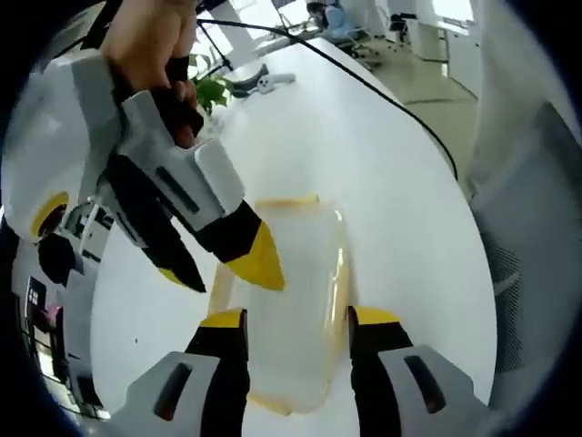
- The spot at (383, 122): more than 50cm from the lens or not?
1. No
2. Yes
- 1
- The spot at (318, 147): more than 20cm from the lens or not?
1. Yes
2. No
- 1
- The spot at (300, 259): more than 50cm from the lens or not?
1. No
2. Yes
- 1
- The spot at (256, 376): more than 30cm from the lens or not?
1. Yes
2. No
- 2
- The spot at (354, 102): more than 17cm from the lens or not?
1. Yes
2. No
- 1
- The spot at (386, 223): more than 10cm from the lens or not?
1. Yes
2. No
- 1
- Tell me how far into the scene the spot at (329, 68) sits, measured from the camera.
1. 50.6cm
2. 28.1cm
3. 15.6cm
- 1
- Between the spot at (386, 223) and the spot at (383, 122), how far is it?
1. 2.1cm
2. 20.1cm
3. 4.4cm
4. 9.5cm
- 2
